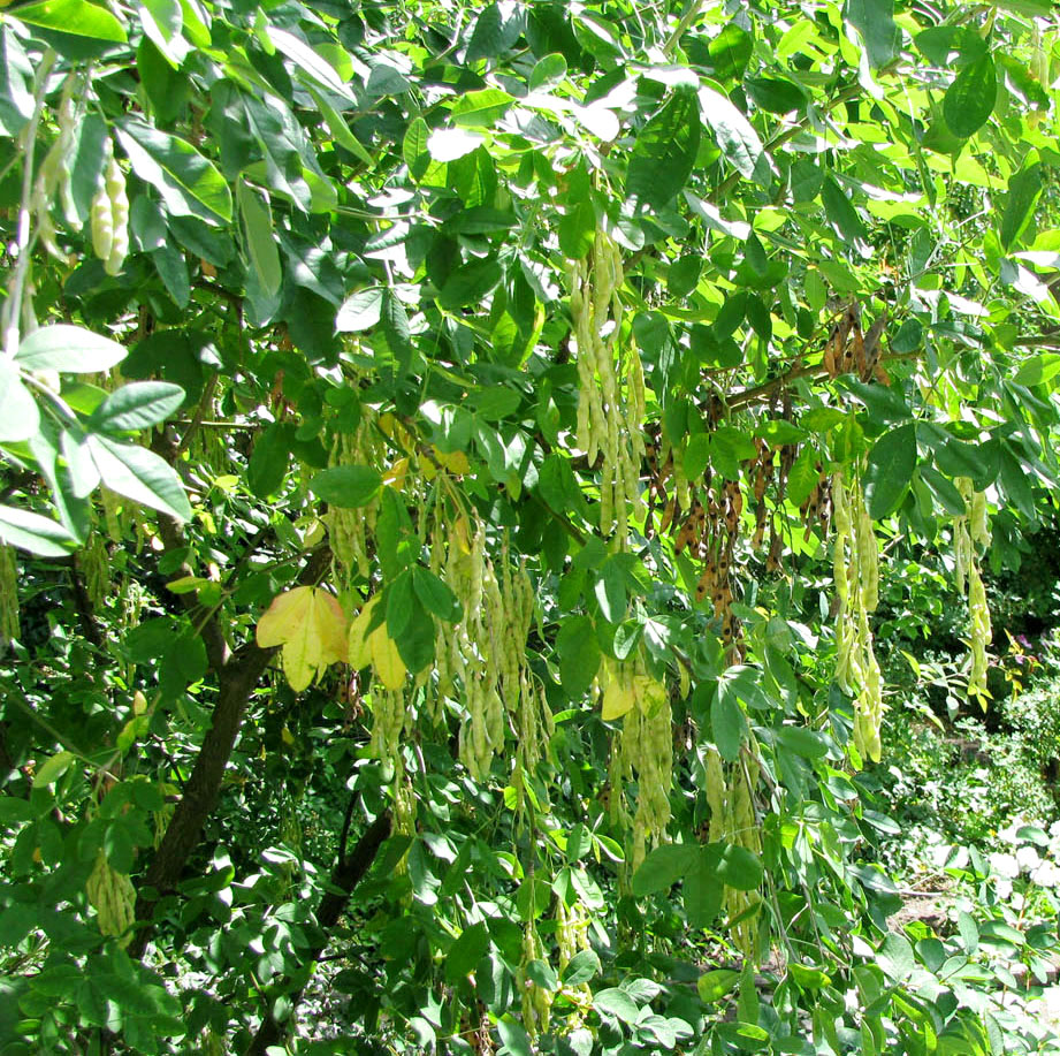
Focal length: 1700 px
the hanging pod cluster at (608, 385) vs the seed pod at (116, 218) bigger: the hanging pod cluster
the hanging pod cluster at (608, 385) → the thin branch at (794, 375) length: 423 mm
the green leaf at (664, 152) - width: 35 mm
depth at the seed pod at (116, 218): 824 mm
